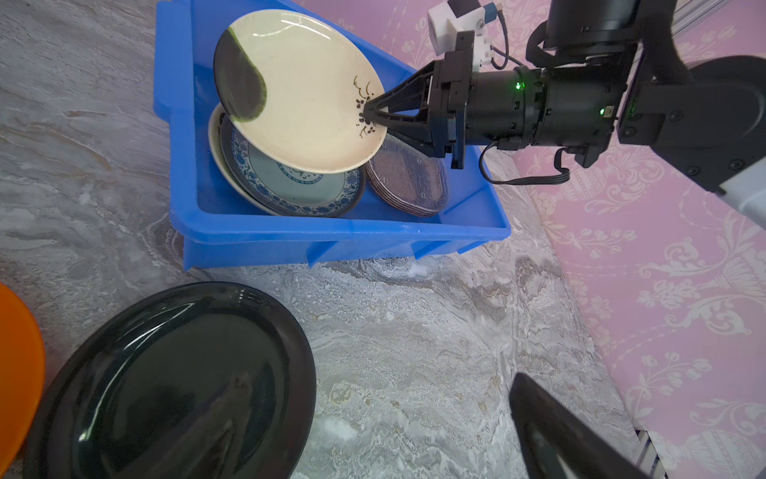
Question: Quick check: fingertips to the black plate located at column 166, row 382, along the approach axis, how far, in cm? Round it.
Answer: 5

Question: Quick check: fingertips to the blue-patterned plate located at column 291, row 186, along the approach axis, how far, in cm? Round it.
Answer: 21

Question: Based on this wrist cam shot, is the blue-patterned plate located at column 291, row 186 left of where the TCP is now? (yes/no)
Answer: Yes

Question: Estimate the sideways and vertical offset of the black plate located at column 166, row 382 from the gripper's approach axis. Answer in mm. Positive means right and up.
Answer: (-138, -70)

